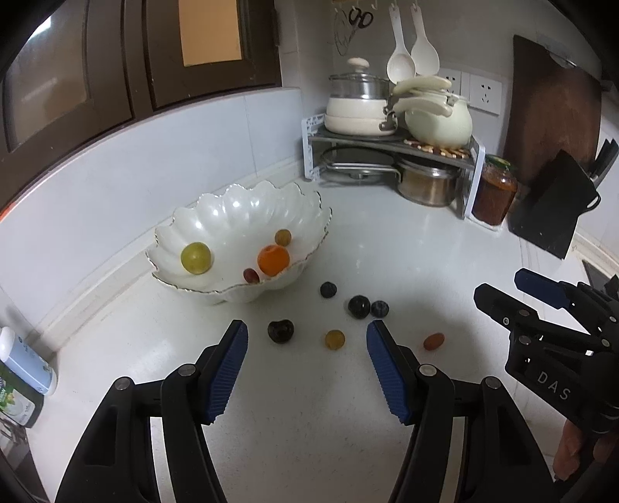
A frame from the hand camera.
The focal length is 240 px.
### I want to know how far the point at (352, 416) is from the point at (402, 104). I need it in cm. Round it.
Close to 52 centimeters.

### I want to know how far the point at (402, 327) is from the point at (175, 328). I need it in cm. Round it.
Close to 30 centimeters.

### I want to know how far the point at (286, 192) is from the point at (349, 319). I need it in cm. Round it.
Close to 26 centimeters.

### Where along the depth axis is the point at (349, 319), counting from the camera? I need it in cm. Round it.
The point at (349, 319) sits about 28 centimeters away.

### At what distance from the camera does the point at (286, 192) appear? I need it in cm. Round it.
About 43 centimeters from the camera.

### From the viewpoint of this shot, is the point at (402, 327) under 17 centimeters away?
Nope

